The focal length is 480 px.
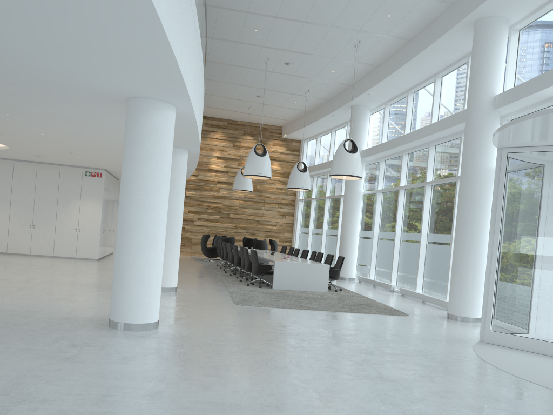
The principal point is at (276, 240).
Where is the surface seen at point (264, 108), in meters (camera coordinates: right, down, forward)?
(-0.52, -5.65, 20.45)

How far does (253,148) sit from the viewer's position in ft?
47.7

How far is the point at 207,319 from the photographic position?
7612 mm

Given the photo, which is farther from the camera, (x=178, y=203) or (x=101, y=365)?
(x=178, y=203)

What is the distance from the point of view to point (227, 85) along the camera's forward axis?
17.6m

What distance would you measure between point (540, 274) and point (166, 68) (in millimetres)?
6047

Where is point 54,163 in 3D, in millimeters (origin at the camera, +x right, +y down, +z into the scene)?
(-7293, -2540, 15756)

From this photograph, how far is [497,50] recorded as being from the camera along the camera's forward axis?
31.4 feet

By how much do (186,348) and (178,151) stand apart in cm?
552

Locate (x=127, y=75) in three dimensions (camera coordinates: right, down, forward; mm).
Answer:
(-1684, -1870, 5421)

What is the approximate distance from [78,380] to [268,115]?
1870 centimetres

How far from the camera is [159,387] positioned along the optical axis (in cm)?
429

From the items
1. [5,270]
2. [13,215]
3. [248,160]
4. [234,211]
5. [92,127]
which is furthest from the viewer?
[234,211]

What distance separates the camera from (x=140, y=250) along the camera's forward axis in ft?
20.9

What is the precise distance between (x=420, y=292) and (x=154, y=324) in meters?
8.65

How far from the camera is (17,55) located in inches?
199

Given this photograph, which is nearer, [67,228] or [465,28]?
[465,28]

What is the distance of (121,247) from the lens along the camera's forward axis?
6.40 m

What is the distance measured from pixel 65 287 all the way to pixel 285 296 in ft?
15.4

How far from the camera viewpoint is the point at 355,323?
27.7ft

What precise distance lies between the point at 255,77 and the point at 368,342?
471 inches

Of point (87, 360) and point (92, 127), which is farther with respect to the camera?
point (92, 127)

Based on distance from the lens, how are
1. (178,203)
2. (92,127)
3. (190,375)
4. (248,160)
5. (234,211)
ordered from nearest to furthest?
1. (190,375)
2. (92,127)
3. (178,203)
4. (248,160)
5. (234,211)
